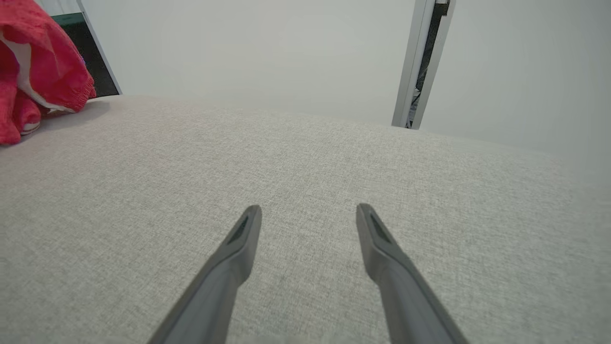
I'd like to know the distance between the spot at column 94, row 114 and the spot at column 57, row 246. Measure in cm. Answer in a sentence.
The vector from the spot at column 94, row 114 to the spot at column 57, row 246 has a length of 30.3 cm.
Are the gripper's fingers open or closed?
The fingers are open, with a gap between them.
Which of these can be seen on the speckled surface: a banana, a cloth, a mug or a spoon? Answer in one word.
Cloth
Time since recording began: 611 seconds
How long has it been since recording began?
611 seconds
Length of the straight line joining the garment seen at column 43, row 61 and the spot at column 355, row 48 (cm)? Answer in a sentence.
The estimated distance from the spot at column 355, row 48 to the garment seen at column 43, row 61 is 50.1 cm.
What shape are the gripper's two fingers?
They are long and narrow, with rounded tips.
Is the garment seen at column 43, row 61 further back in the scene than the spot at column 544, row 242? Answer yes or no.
Yes
